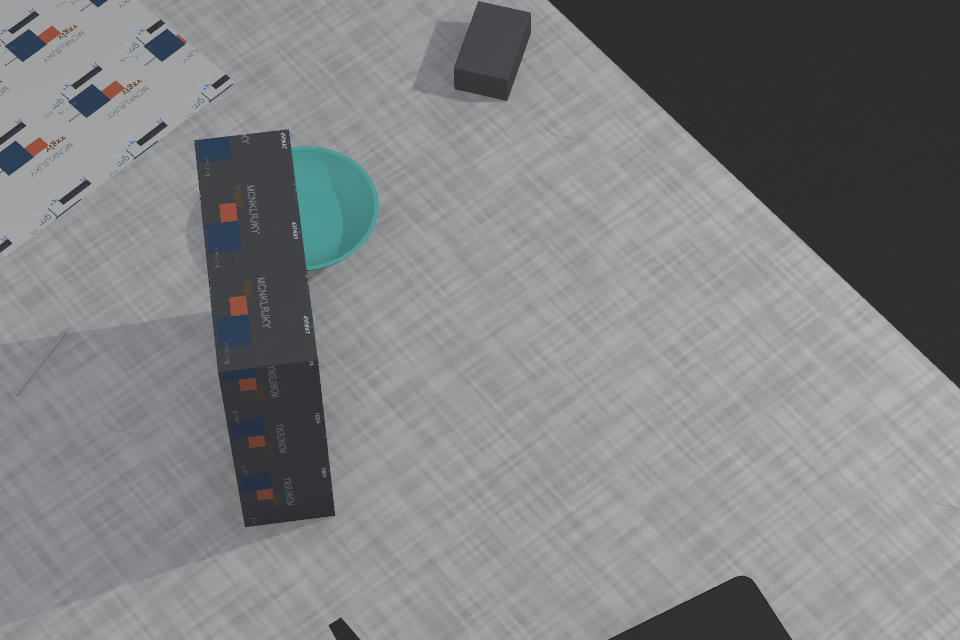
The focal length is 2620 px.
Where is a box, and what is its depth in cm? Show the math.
Pixel: (492, 51)
Opposite edges: (464, 40), (521, 60)
Span in pixels = sqrt((521 - 464)^2 + (60 - 40)^2) = 60 px
Real span ≈ 4.2 cm
Depth = focal length * real span / span in pixels = 2620 * 4.2 / 60 = 183.4 cm
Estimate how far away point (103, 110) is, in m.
1.836
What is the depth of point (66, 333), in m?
1.736
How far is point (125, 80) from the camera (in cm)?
185.0
